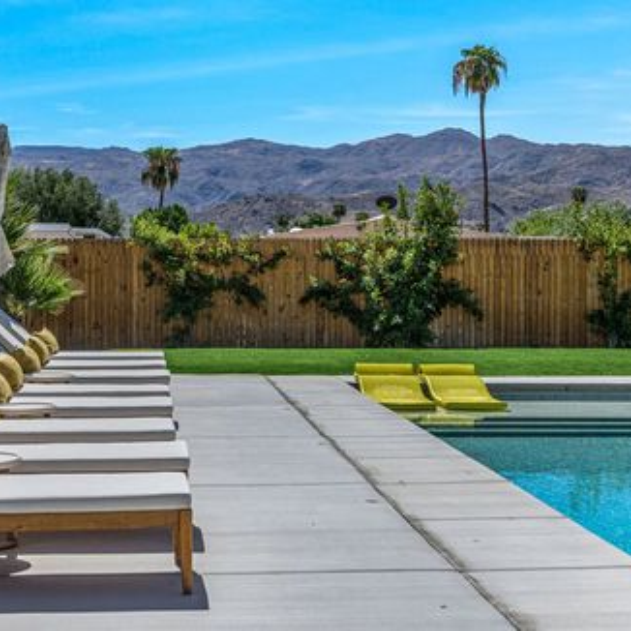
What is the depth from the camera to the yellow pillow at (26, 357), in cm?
1276.6
